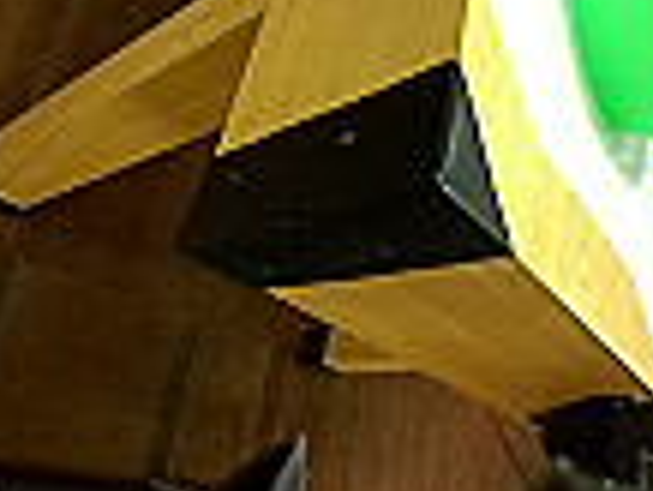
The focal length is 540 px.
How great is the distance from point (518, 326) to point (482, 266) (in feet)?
0.223

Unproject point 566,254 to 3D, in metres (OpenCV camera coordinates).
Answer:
(0.107, 0.004, 0.234)

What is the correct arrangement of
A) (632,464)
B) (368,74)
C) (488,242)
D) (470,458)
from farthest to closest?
(470,458), (632,464), (368,74), (488,242)

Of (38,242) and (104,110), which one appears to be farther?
(38,242)

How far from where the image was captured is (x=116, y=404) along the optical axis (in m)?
0.908

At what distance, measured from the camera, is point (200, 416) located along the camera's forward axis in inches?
39.78

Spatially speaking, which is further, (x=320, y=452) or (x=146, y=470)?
(x=320, y=452)

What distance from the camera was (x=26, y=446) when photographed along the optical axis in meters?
0.813

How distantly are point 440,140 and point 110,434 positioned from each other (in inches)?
34.62

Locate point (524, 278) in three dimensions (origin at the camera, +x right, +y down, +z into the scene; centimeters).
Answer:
(7.8, 1.3, 20.8)

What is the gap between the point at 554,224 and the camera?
228 mm

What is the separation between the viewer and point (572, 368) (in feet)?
0.991

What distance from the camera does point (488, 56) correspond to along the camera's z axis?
20.1 cm

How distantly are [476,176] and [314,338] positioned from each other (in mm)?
1084

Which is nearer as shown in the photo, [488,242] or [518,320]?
[488,242]

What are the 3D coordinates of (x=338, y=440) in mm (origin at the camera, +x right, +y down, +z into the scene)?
(30, 441, 1246)

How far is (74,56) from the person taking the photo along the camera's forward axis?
935 mm

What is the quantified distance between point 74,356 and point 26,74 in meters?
0.436

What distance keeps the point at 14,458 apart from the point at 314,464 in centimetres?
57.9

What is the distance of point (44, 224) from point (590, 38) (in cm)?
79.9

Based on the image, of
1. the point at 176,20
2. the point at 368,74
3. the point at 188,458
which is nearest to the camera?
the point at 368,74

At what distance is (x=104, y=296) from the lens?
3.005ft

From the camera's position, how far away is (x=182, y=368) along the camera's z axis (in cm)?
99.8
